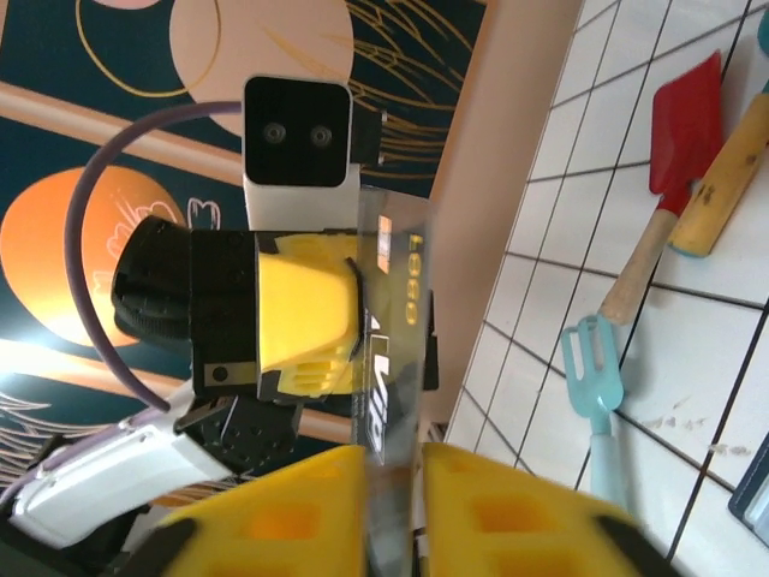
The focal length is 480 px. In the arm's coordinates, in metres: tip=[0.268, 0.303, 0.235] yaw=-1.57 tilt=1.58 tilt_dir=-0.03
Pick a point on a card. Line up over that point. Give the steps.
Card: at (392, 349)
Going straight down, the gripper lands at: (394, 468)
Offset right in the picture ~ 0.025 m
Offset up in the picture ~ 0.003 m
Picture right, in the arm's axes = (cos(yaw), sin(yaw)) = (cos(-1.57), sin(-1.57)) = (0.001, -1.000)
Picture up, in the arm's axes = (-sin(yaw), cos(yaw)) = (1.000, 0.001)
Move = offset right * picture right + offset up * picture up = 0.025 * (0.001, -1.000) + 0.003 * (1.000, 0.001) = (0.003, -0.025) m
New position = tip + move = (0.268, 0.303) + (0.003, -0.025) = (0.271, 0.278) m
Length of the move = sqrt(0.003**2 + (-0.025)**2) = 0.025 m
Lined up already (within 0.02 m)? 0.025 >= 0.02, so no
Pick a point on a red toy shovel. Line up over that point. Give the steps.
Red toy shovel: at (680, 132)
Going straight down, the gripper lands at: (394, 468)
Offset right in the picture ~ 0.100 m
Offset up in the picture ~ 0.298 m
Picture right, in the arm's axes = (cos(yaw), sin(yaw)) = (cos(-1.57), sin(-1.57)) = (0.001, -1.000)
Picture up, in the arm's axes = (-sin(yaw), cos(yaw)) = (1.000, 0.001)
Move = offset right * picture right + offset up * picture up = 0.100 * (0.001, -1.000) + 0.298 * (1.000, 0.001) = (0.298, -0.100) m
New position = tip + move = (0.268, 0.303) + (0.298, -0.100) = (0.566, 0.203) m
Length of the move = sqrt(0.298**2 + (-0.100)**2) = 0.314 m
Lined up already (within 0.02 m)? 0.314 >= 0.02, so no
